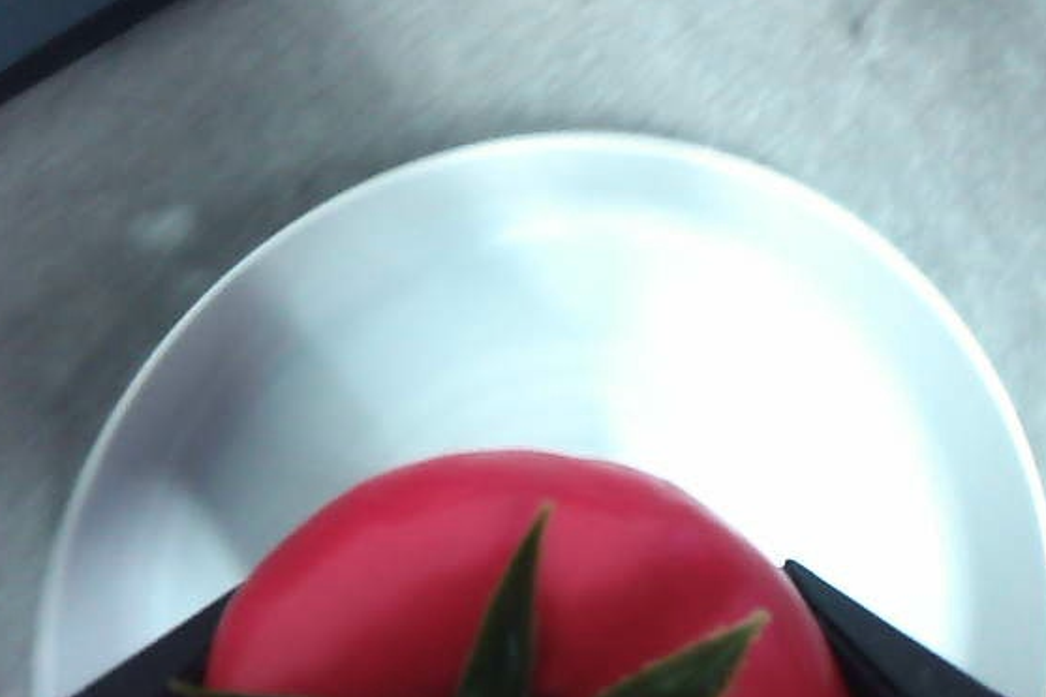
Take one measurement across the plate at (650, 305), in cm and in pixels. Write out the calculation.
Actual size ≈ 16.9 cm
Edges: (109, 420), (1018, 425)
Apparent size = sqrt((1018 - 109)^2 + (425 - 420)^2) = 909 px
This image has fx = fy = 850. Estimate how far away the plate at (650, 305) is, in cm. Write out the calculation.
Distance from the camera = focal length * actual size / apparent size = 850 * 16.9 / 909 = 15.8 cm
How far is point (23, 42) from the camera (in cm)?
15.7
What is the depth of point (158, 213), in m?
0.164
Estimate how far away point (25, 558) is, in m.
0.161
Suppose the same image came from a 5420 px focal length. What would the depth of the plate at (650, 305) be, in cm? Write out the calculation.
Distance from the camera = focal length * actual size / apparent size = 5420 * 16.9 / 909 = 100.8 cm
